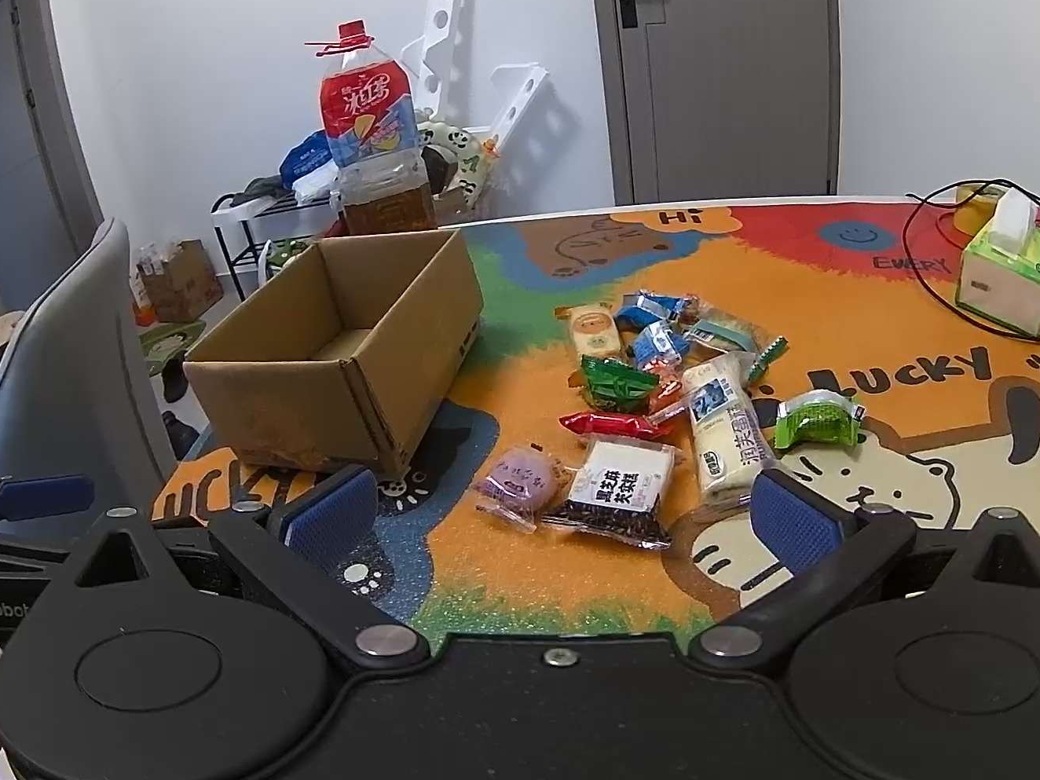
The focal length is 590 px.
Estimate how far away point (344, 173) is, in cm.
61.6
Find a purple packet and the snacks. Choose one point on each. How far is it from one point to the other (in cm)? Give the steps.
Purple packet: pixel (520, 481), depth ~ 33.3 cm
Snacks: pixel (635, 425), depth ~ 36.5 cm
Difference across the image ~ 7.6 cm
Depth difference = 36.5 - 33.3 = 3.2 cm
Straight-line distance = sqrt(difference across the image**2 + depth difference**2) = sqrt(7.6**2 + 3.2**2) = 8.2 cm
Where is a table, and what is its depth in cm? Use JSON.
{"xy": [936, 409], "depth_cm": 36.0}
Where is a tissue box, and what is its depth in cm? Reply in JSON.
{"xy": [1011, 277], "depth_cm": 40.0}
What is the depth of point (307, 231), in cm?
224.8
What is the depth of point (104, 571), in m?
0.064
